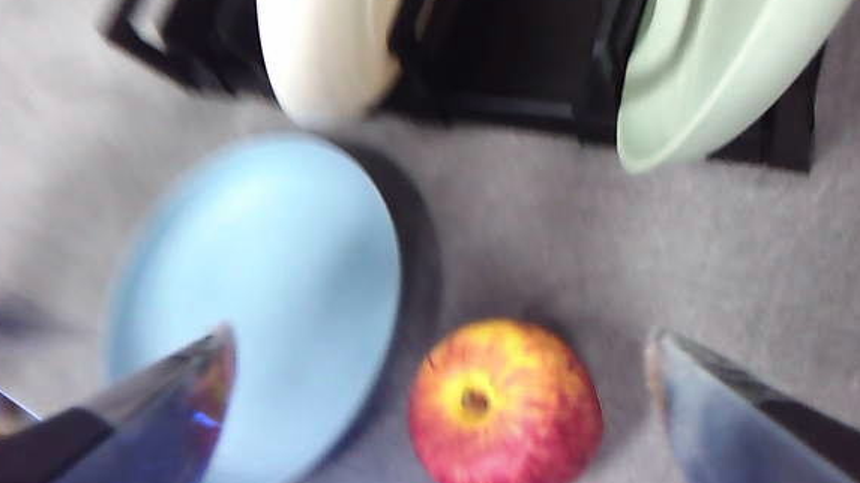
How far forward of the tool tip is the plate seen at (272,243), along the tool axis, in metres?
0.253 m in the pointing direction.
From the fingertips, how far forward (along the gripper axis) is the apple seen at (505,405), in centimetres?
8.6 cm forward.
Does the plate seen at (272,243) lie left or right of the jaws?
left
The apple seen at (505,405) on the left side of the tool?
no
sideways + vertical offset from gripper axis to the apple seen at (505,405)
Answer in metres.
Move the gripper 0.022 m right and 0.079 m down.
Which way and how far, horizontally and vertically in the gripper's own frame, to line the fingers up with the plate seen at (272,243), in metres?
Aligning the claw with the plate seen at (272,243) in the end effector's frame takes 0.102 m left and 0.088 m down.
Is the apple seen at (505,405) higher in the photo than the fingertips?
No.
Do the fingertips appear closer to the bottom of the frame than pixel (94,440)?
No.
